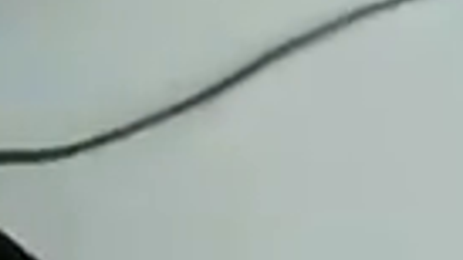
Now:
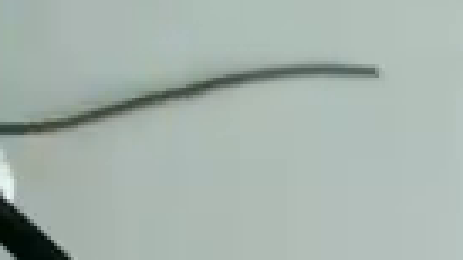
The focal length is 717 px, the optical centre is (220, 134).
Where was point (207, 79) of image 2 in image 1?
[272, 61]
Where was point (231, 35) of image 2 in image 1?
[290, 14]
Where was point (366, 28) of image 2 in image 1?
out of view
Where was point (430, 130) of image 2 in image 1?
out of view
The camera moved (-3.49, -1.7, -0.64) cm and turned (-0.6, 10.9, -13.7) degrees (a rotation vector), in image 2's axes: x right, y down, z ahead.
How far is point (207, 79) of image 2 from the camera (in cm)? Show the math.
Same point in image 1: (272, 61)
Lens distortion: small
With the camera's turn undone = (272, 61) rotated by (0.6, -10.9, 13.7) degrees = (153, 51)
Disparity in x = 153 - 207 = -54 px
Pixels from centre = 153 - 220 = -67 px
Depth = (focal length × move right - pixels from centre × move ahead) / disparity = (717 × (-3.49) - (-67) × (-0.64)) / (-54) = (-2502.33 - 42.88) / (-54) = -2545.21 / (-54) = 47.1 cm
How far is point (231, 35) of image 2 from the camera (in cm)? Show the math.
Same point in image 1: (290, 14)
Lens distortion: small
With the camera's turn undone = (290, 14) rotated by (0.6, -10.9, 13.7) degrees = (182, 11)
Disparity in x = 182 - 231 = -49 px
Pixels from centre = 182 - 220 = -38 px
Depth = (focal length × move right - pixels from centre × move ahead) / disparity = (717 × (-3.49) - (-38) × (-0.64)) / (-49) = (-2502.33 - 24.32) / (-49) = -2526.65 / (-49) = 51.6 cm
